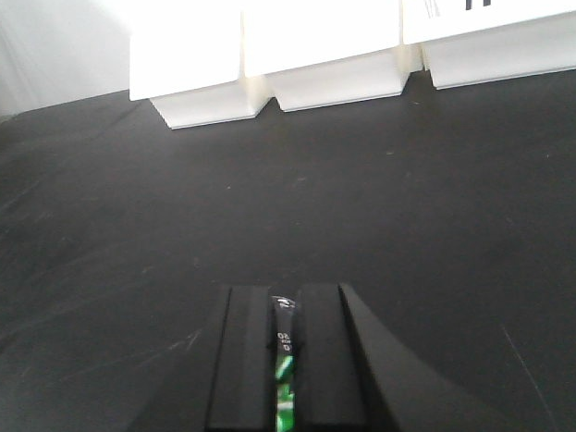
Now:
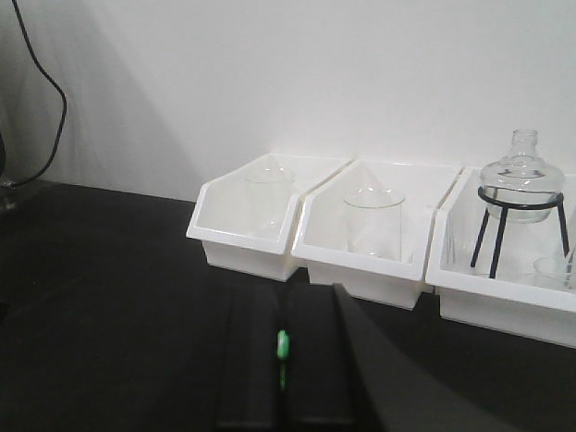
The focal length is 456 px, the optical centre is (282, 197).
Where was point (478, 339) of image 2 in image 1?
[484, 94]
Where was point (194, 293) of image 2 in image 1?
[158, 157]
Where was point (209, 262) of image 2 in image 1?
[170, 125]
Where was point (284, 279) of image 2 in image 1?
[252, 115]
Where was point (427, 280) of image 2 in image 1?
[406, 40]
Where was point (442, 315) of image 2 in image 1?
[436, 86]
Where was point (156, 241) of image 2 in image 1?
[117, 128]
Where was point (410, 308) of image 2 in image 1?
[398, 92]
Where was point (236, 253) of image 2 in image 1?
[192, 102]
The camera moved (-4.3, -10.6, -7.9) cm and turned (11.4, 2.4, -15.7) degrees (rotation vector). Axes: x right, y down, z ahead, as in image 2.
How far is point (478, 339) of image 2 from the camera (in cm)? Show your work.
Match in image 1: (484, 94)
Lens distortion: small
With the camera's turn undone = (484, 94) rotated by (-11.4, -2.4, 15.7) degrees = (467, 240)
Parallax in y = 240 - 339 = -99 px
Pixels from centre = 240 - 197 = 43 px
Depth = (focal length × move down - pixels from centre × move ahead) / parallax = (456 × (-10.6) - 43 × (-7.9)) / (-99) = (-4833.6 - (-339.7)) / (-99) = -4493.9 / (-99) = 45.4 cm
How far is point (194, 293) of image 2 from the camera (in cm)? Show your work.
Match in image 1: (158, 157)
Lens distortion: small
With the camera's turn undone = (158, 157) rotated by (-11.4, -2.4, 15.7) degrees = (141, 212)
Parallax in y = 212 - 293 = -81 px
Pixels from centre = 212 - 197 = 15 px
Depth = (focal length × move down - pixels from centre × move ahead) / parallax = (456 × (-10.6) - 15 × (-7.9)) / (-81) = (-4833.6 - (-118.5)) / (-81) = -4715.1 / (-81) = 58.2 cm
